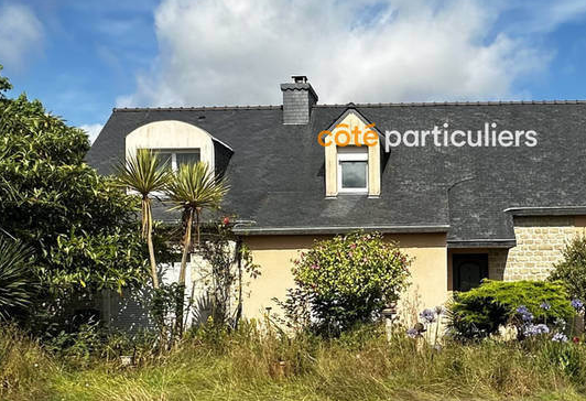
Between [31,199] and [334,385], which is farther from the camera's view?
[31,199]

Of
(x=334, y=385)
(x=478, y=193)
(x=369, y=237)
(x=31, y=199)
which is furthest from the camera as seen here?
(x=478, y=193)

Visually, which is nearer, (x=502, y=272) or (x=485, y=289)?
(x=485, y=289)

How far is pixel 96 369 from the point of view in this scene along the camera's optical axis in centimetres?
1105

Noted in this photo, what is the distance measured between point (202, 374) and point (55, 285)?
2.89m

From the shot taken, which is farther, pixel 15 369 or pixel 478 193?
pixel 478 193

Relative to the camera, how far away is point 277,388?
9603 millimetres

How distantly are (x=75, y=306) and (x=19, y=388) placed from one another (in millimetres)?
4295

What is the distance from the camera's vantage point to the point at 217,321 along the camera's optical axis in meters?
15.3

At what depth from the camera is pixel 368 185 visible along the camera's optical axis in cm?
1693

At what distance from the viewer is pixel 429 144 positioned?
746 inches

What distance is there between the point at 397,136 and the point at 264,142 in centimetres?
378

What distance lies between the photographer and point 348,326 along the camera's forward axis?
1315 centimetres

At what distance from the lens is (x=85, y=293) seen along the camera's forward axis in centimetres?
1273

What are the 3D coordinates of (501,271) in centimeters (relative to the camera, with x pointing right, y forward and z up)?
(525, 1659, -182)

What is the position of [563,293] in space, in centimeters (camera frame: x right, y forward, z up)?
(517, 1243, -182)

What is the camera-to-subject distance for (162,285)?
1368 cm

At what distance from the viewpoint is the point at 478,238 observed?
49.8 feet

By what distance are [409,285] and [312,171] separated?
518 cm

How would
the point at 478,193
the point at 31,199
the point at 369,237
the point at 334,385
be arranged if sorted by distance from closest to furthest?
1. the point at 334,385
2. the point at 31,199
3. the point at 369,237
4. the point at 478,193

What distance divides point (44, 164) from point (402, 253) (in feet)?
22.8

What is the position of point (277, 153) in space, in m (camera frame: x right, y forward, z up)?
(-0.37, 19.20, 1.32)

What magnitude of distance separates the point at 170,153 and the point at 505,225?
28.2 feet
